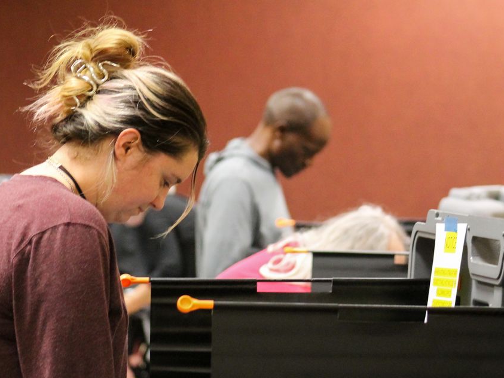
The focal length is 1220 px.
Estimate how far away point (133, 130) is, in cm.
164.7
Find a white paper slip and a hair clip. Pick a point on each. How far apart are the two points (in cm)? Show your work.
White paper slip: pixel (446, 263), depth ≈ 183.7 cm
Hair clip: pixel (94, 75), depth ≈ 171.5 cm
Difference in the image plane ≈ 57.6 cm
Depth difference = 183.7 - 171.5 = 12.2 cm
Straight-line distance = sqrt(difference in the image plane^2 + depth difference^2) = sqrt(57.6^2 + 12.2^2) = 58.9 cm
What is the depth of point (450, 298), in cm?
183.6
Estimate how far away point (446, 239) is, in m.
1.84
